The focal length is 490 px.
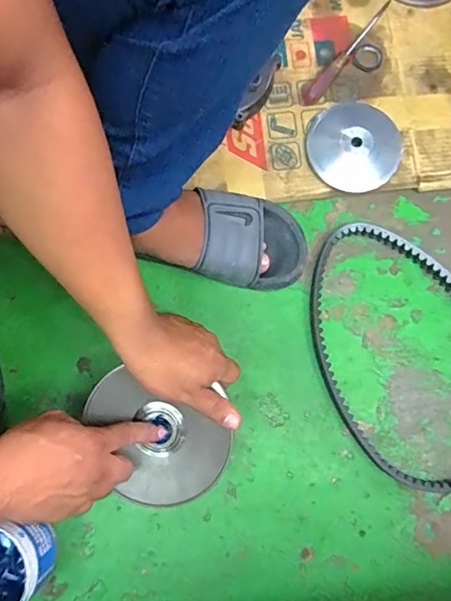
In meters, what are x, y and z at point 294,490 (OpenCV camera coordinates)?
(0.081, 0.224, 0.576)

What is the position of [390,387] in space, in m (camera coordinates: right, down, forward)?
(0.202, 0.106, 0.600)

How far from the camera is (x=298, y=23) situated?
26.14 inches

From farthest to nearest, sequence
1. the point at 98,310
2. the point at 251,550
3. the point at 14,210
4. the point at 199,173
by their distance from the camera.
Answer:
the point at 199,173 > the point at 251,550 > the point at 98,310 > the point at 14,210

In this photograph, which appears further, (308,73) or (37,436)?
(308,73)

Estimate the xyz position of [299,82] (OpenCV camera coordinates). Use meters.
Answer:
(0.098, -0.291, 0.650)

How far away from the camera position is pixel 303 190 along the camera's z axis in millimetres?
631

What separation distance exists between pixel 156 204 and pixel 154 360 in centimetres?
16.0

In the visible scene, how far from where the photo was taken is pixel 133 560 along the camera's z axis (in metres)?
0.555

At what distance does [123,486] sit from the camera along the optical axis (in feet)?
1.665

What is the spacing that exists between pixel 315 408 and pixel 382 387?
0.288 feet

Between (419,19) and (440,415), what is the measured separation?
53.0 cm

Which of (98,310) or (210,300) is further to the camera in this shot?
(210,300)

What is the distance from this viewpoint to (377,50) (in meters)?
0.656

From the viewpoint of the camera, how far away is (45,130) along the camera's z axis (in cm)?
30.4

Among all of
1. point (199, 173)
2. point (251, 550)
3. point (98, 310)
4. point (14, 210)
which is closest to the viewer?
point (14, 210)

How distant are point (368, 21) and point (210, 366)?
527 mm

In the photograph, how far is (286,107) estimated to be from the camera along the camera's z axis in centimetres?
64.7

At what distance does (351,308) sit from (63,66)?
440mm

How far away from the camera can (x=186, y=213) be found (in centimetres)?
55.5

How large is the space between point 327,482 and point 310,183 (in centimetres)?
37.0

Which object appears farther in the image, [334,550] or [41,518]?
[334,550]

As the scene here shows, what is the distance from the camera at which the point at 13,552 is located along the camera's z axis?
54.7cm
